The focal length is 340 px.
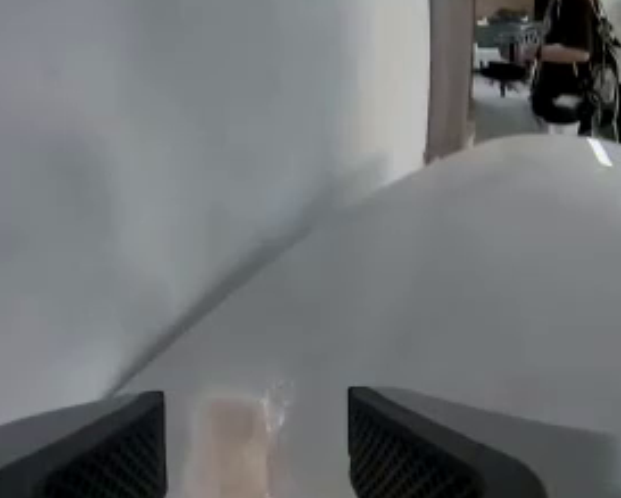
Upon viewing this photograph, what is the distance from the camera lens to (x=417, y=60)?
81.4cm

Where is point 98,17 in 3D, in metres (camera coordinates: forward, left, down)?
(0.129, 0.103, -0.117)

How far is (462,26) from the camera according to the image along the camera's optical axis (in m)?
0.902

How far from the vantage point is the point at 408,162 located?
88.7 cm

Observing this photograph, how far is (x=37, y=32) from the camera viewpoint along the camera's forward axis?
0.106m

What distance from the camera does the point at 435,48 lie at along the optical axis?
974 mm

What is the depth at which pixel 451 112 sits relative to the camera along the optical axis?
1056 mm

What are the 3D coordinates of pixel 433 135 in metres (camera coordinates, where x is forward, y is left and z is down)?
(1.123, -0.427, -0.383)

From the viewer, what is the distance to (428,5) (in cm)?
90.5

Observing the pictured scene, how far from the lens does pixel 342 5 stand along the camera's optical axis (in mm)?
361

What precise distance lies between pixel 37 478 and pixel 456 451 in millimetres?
76

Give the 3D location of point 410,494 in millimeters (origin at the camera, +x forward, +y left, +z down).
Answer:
(71, -24, 57)

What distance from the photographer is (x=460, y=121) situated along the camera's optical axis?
105.7 cm
